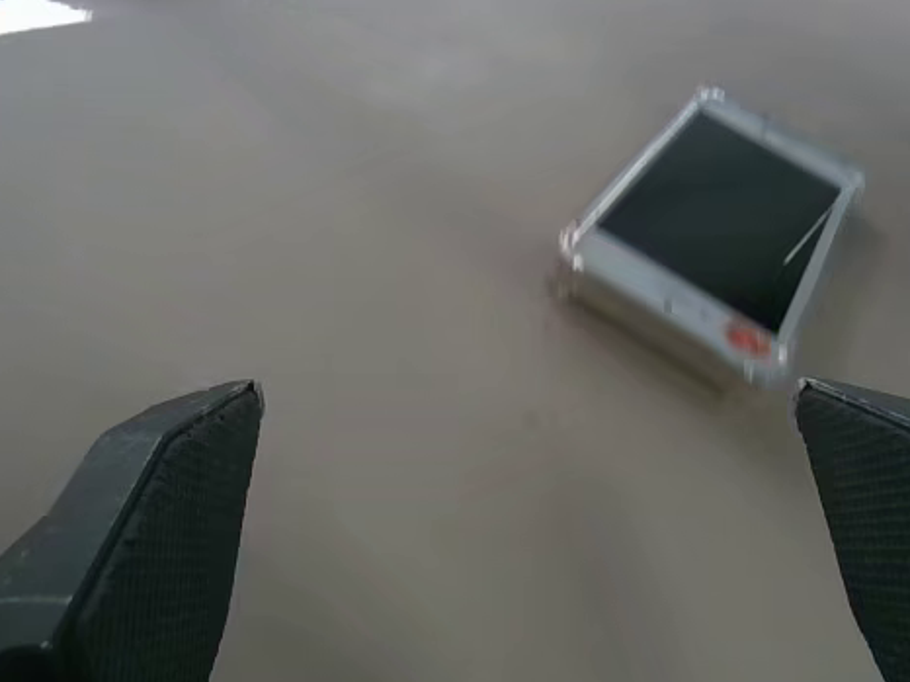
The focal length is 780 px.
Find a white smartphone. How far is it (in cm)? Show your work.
Location: (703, 243)
Edges: (616, 178), (815, 291)
Size in the image = √((815 - 616)² + (291 - 178)²) = 229 px
Physical size ≈ 5.8 cm
Depth = focal length · physical size / size in the image = 780 · 5.8 / 229 = 19.8 cm
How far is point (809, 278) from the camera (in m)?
0.20
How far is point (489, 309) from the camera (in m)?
0.17
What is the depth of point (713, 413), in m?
0.17
